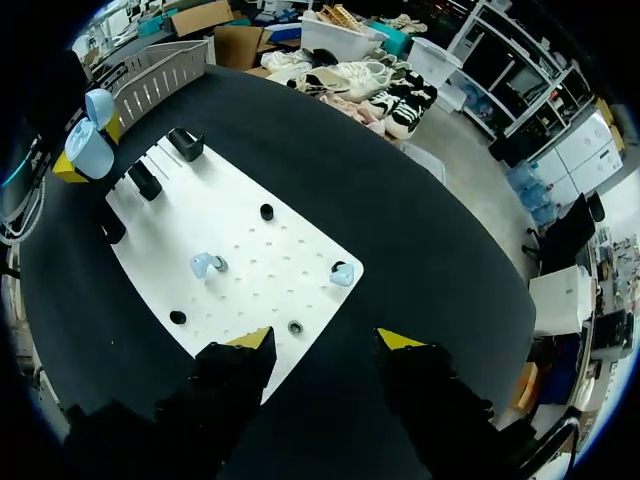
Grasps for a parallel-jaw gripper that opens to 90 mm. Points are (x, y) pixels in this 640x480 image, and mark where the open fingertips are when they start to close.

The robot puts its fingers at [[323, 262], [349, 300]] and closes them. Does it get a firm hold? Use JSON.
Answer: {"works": true}

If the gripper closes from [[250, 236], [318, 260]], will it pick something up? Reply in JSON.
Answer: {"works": false, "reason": "misses"}

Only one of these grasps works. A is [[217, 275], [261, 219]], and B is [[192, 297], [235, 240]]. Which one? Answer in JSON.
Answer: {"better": "B", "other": "finger_hits_object"}

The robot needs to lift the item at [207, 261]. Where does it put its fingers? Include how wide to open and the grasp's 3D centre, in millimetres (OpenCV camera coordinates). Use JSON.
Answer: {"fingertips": [[204, 297], [221, 241]], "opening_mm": 48, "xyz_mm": [-90, 15, 153]}

